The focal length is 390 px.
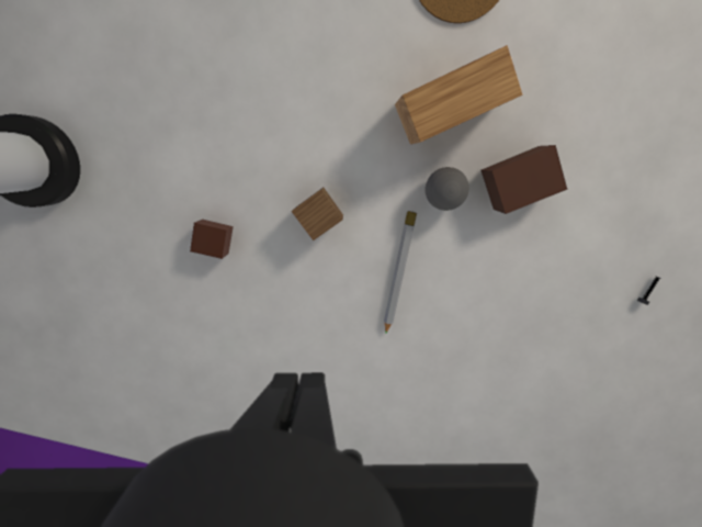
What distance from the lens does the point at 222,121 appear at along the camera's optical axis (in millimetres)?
392

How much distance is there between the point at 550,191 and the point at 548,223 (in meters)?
0.055

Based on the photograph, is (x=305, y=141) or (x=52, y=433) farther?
(x=52, y=433)

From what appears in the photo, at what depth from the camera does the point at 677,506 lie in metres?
0.518

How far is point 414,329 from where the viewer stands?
45.1 cm

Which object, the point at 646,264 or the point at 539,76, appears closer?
the point at 539,76

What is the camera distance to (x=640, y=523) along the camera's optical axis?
0.525m

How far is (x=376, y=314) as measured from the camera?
44.7cm

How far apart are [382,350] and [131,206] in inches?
12.56

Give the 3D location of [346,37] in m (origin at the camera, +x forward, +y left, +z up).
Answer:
(0.373, 0.005, 0.216)

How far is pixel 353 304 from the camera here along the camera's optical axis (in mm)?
443

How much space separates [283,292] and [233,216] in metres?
0.099

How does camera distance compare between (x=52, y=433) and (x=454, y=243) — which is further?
(x=52, y=433)

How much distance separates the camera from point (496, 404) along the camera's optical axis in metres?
0.477

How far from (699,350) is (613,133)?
0.925 ft

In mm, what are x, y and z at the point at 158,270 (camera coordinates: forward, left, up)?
(433, 214, -8)

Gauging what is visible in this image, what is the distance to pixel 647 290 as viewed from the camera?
433 millimetres
